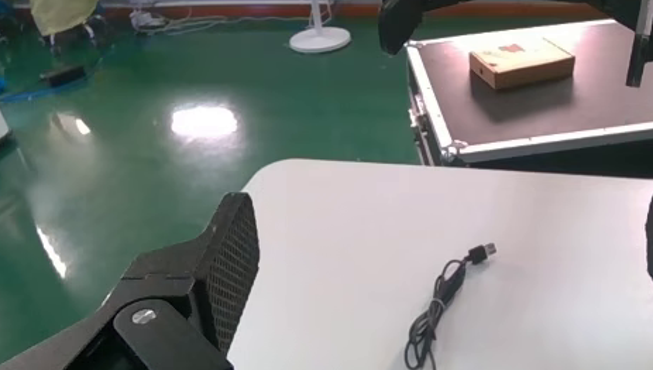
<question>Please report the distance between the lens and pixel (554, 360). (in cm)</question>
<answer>53.1cm</answer>
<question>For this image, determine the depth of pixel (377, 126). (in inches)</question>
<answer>94.4in</answer>
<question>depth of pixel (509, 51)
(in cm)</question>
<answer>161.3cm</answer>
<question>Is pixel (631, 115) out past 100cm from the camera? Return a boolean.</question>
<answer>true</answer>
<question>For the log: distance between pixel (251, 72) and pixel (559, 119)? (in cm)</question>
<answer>175.1cm</answer>
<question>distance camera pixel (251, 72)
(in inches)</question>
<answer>112.2in</answer>
